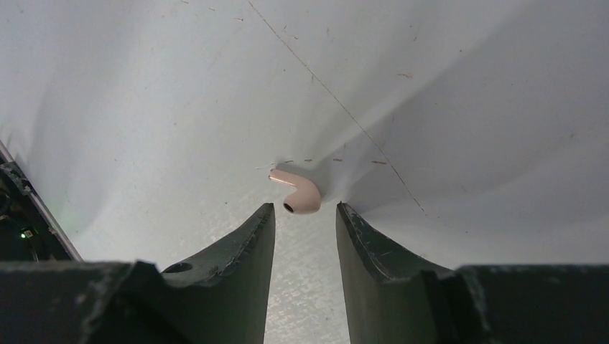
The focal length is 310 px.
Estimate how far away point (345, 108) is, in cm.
13.4
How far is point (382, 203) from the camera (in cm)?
13.9
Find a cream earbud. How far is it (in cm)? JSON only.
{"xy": [303, 201], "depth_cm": 15.5}
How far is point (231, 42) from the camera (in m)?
0.15
